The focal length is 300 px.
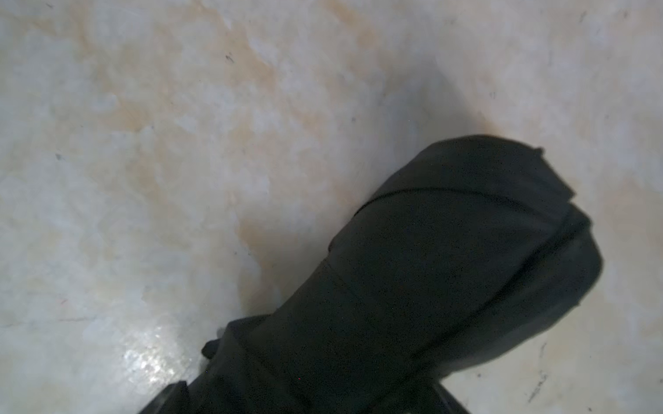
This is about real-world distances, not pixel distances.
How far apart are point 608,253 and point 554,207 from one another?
10.9 centimetres

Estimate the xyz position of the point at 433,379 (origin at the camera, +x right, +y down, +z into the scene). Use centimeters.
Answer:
(3.1, 5.0, 8.9)

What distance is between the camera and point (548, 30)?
0.177 meters

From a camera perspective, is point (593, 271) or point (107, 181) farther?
point (107, 181)

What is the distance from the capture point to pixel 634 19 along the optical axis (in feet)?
0.615

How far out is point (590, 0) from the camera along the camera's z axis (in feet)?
0.604

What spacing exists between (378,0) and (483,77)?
2.63 inches

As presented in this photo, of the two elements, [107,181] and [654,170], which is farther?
[654,170]

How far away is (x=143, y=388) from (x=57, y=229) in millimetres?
78

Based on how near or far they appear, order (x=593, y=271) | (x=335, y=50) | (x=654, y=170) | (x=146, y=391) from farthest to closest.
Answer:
(x=654, y=170), (x=335, y=50), (x=146, y=391), (x=593, y=271)

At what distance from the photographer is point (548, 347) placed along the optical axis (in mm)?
156

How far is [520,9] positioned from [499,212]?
139mm

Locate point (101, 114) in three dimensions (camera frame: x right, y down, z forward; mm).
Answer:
(-108, -40, 133)

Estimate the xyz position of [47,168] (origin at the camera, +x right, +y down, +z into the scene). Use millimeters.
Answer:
(-130, -17, 126)

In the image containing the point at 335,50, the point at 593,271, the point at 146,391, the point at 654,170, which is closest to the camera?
the point at 593,271

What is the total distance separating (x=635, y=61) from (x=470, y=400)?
19.7cm

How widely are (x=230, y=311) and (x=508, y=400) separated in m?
0.145

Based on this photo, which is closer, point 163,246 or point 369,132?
point 163,246

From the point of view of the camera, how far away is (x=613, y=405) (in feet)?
0.518

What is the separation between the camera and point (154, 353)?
0.124m

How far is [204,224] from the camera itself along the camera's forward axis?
0.134m

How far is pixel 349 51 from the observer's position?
0.155 m

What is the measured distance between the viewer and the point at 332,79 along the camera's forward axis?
152 millimetres
